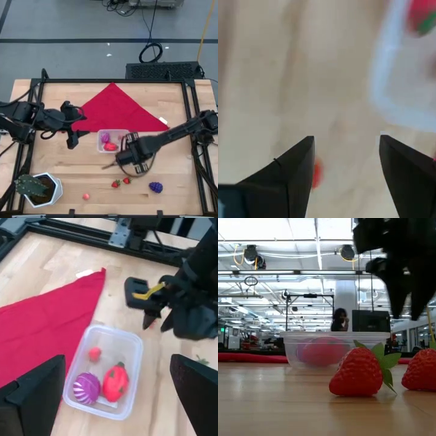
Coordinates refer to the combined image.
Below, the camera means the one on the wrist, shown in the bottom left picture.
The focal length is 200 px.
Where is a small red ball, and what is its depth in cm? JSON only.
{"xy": [95, 353], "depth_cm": 42.2}
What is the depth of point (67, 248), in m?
0.634
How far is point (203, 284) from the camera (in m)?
0.263
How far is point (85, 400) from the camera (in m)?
0.345
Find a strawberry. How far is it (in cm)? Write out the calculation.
Location: (114, 383)
Edge pixels: (115, 365), (115, 402)
Apparent span = 402 - 365 = 37 px
True span ≈ 6.5 cm
Depth = focal length * true span / apparent span = 200 * 6.5 / 37 = 35.1 cm
